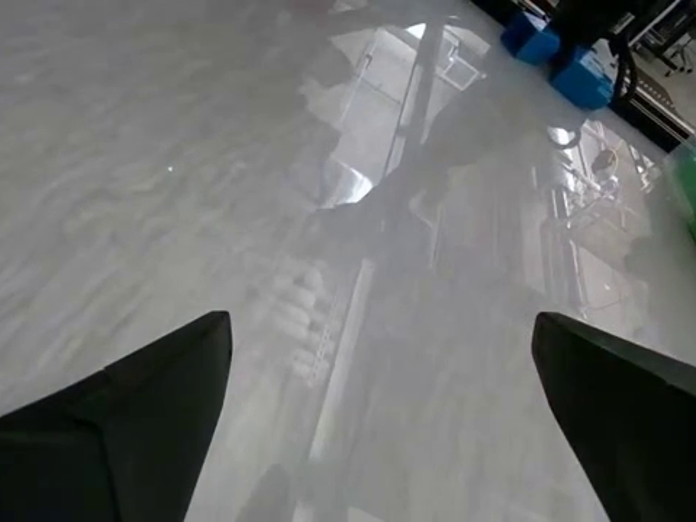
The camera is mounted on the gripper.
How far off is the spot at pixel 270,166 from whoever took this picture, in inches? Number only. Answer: 8.5
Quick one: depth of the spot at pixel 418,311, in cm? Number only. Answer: 21.1
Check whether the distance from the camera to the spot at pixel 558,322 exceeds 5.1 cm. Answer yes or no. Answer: Yes.
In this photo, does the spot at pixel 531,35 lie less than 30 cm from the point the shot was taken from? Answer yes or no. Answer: No.
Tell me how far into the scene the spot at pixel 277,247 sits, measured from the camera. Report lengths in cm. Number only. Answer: 19.0
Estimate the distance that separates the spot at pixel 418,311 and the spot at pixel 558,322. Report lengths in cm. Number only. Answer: 11.2
